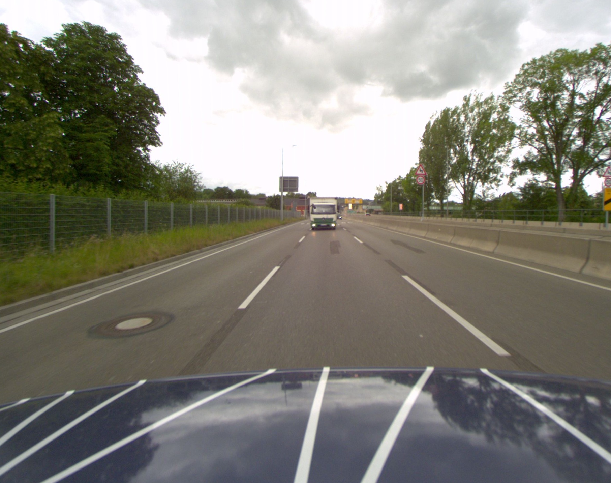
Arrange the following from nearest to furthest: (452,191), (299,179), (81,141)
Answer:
(81,141) < (299,179) < (452,191)

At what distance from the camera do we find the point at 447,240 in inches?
555

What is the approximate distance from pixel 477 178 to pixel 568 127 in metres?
18.9

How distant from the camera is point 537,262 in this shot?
7.93m

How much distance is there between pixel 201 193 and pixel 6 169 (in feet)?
157

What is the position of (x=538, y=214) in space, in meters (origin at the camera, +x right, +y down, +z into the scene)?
(28.86, -3.35, 35.65)

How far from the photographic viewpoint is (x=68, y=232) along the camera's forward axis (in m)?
12.5

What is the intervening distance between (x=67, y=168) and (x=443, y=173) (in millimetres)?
49935

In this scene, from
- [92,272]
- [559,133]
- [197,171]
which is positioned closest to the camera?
[92,272]

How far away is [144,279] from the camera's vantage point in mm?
8891

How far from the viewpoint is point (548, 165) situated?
30341mm

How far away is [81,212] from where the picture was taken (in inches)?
508

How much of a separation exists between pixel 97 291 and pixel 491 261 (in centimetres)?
1055

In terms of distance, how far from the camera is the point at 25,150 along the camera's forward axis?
16.3m

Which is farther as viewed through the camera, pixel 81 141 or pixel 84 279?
pixel 81 141

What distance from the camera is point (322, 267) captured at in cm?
944

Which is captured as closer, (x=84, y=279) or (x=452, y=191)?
(x=84, y=279)

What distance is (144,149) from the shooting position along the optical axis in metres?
22.7

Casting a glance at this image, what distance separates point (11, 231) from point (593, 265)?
630 inches

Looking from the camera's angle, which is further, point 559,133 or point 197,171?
point 197,171

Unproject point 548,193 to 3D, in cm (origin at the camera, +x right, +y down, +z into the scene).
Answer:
(3030, -591, 3551)

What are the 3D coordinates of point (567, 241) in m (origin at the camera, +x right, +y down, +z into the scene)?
(6.46, 0.01, 7.11)

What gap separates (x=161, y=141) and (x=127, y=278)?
59.8ft
